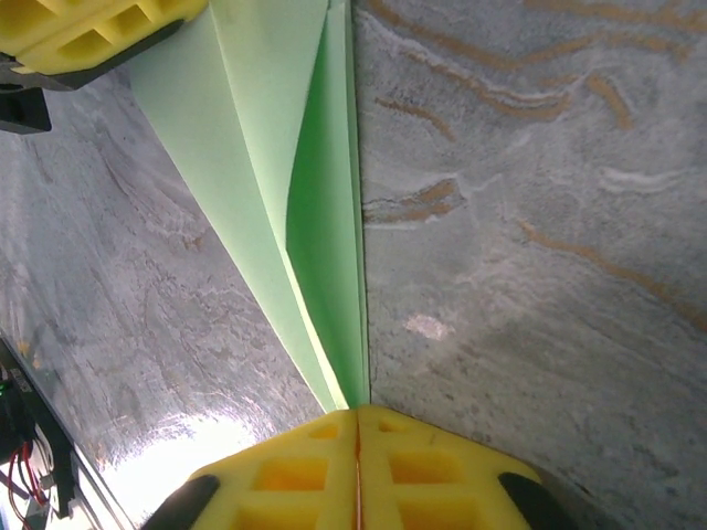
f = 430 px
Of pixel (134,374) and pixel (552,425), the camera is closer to pixel (552,425).
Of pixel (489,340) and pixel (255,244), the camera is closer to pixel (489,340).
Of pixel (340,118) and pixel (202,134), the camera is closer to pixel (340,118).
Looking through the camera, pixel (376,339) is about 0.090 m away.
